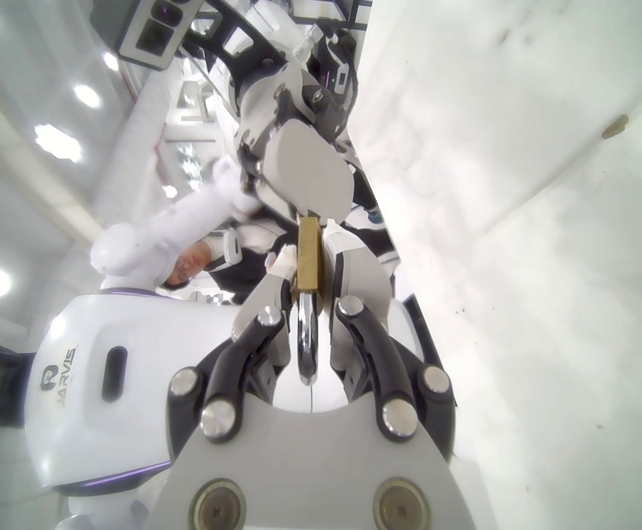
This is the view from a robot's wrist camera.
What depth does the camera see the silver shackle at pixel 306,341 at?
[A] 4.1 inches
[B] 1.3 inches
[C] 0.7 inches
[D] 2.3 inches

[A]

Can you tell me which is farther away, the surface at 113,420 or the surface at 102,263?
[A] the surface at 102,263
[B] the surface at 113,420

[A]

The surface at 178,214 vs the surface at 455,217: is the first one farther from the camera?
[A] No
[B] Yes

[B]

